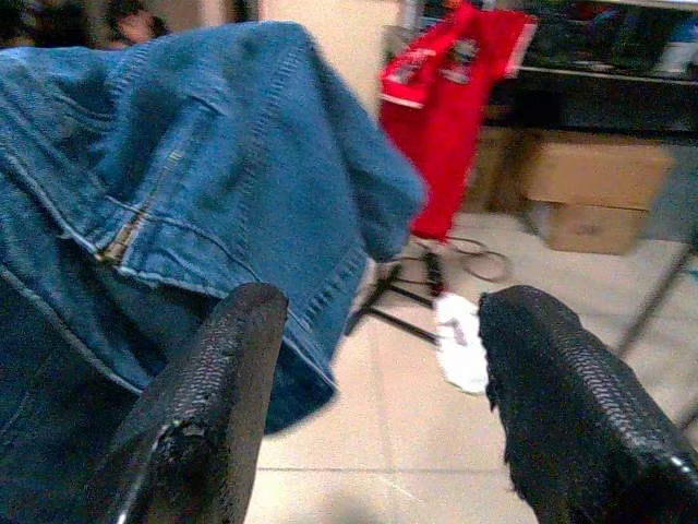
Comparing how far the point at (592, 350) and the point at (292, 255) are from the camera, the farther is the point at (292, 255).
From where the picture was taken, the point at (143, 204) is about 20.4 centimetres away.
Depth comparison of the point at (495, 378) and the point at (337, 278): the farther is the point at (337, 278).
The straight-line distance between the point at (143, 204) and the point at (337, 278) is 15.2 centimetres.
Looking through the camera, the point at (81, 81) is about 20.3 centimetres away.
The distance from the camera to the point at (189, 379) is 6.3 centimetres.
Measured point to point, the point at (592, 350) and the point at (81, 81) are 23.4 centimetres apart.
